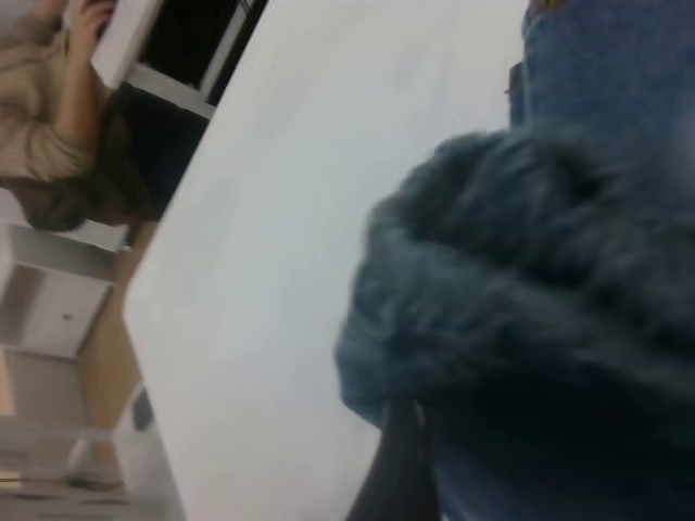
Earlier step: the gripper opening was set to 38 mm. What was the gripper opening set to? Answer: 38 mm
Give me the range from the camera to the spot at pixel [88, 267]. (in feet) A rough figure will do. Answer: 10 ft
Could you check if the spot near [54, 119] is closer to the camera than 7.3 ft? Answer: yes
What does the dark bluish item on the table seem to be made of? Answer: Soft fabric, possibly denim
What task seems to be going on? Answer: Handling cloth, perhaps folding it
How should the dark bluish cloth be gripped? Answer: Pinch a fold gently
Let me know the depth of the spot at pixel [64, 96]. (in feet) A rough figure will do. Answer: 5 ft
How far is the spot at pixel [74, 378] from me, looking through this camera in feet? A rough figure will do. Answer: 10 ft
